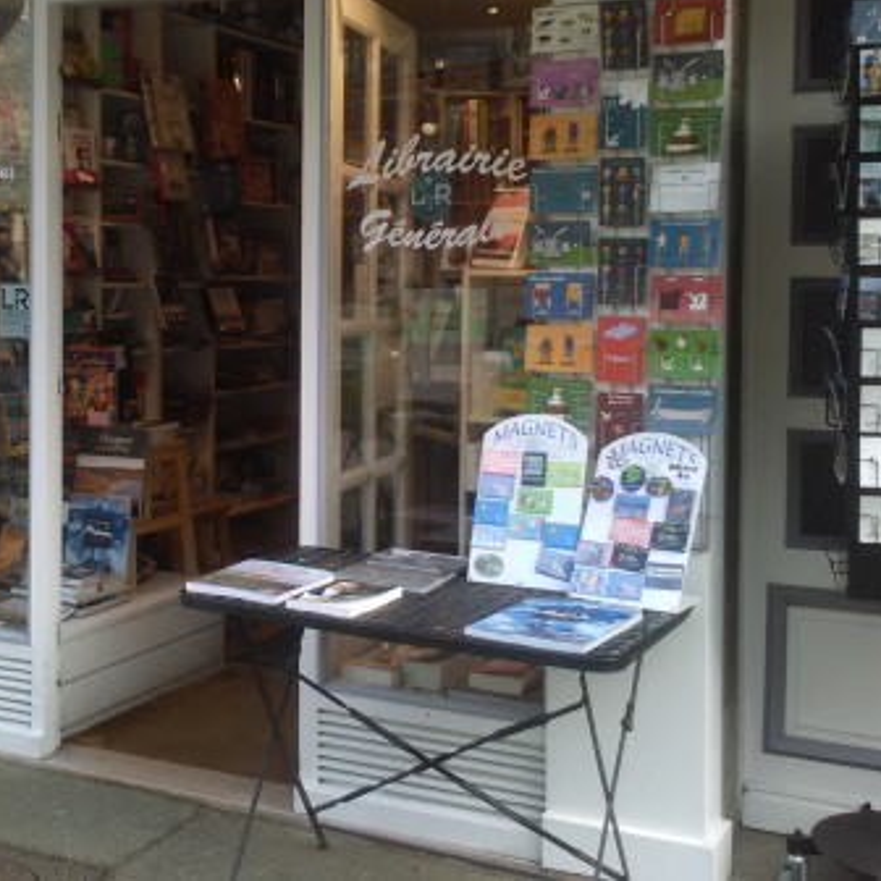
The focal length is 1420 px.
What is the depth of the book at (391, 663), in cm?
436.7
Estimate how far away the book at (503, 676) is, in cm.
418.0
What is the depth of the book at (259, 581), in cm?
377.5
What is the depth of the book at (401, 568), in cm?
396.9
